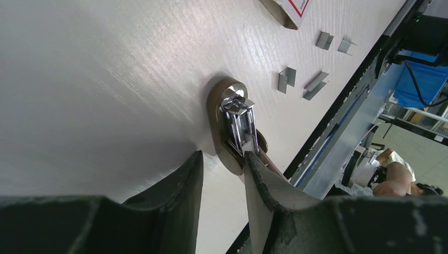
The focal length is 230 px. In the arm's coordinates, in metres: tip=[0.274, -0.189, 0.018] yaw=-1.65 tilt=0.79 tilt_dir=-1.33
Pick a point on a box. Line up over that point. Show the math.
Box: pixel (287, 10)
Going straight down, the gripper lands at: (222, 155)
Offset right in the image ≈ 0.049 m
Offset up in the image ≈ 0.080 m
Image right, in the arm's axes = (cos(yaw), sin(yaw)) = (cos(-1.65), sin(-1.65)) = (-0.079, -0.997)
Image up, in the arm's axes = (-sin(yaw), cos(yaw)) = (0.997, -0.079)
Move = offset right * image right + offset up * image up = 0.049 * (-0.079, -0.997) + 0.080 * (0.997, -0.079) = (0.076, -0.055) m
Target = tip + move = (0.274, -0.189) + (0.076, -0.055) = (0.350, -0.244) m
Distance to move = sqrt(0.076^2 + (-0.055)^2) = 0.094 m
Lined up before the move (within 0.02 m)? 0.094 >= 0.02, so no
